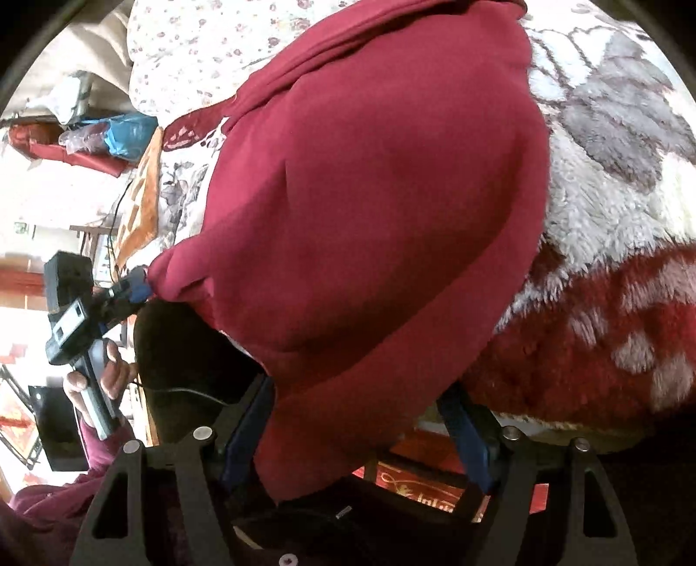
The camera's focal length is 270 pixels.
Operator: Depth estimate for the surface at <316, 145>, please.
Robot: That's 13.1cm.
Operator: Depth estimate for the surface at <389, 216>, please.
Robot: That's 11.3cm.
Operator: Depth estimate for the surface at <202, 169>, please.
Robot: That's 35.0cm.
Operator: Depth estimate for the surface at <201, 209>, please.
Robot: That's 32.0cm.
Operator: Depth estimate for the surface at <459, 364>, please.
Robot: That's 9.1cm.
